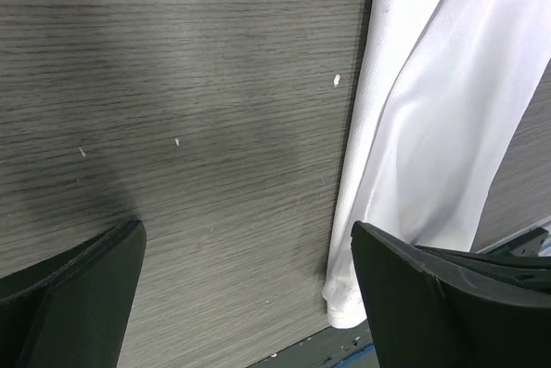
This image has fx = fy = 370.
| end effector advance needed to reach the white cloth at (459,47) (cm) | 10.0 |
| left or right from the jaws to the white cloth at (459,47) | right |
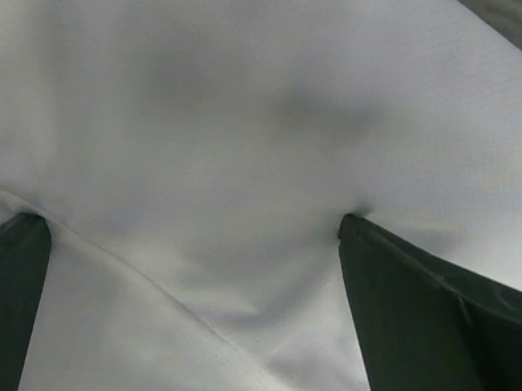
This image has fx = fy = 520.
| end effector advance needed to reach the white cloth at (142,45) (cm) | 2.5 |
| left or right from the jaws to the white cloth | left |
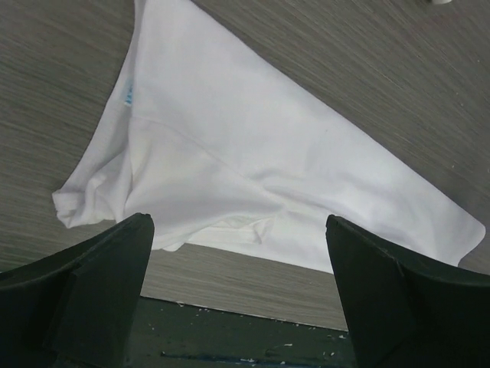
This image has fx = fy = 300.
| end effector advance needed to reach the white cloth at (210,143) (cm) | 13.7 |
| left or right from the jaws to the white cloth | left |
